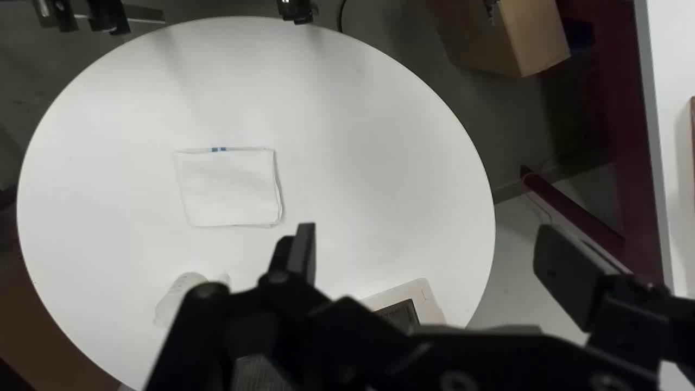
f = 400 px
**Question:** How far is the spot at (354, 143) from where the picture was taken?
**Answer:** ~0.688 metres

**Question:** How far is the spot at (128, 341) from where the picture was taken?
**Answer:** ~0.856 metres

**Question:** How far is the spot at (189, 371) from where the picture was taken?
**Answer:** ~0.081 metres

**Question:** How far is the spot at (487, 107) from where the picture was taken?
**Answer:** ~1.400 metres

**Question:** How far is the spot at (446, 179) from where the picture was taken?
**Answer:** ~0.725 metres

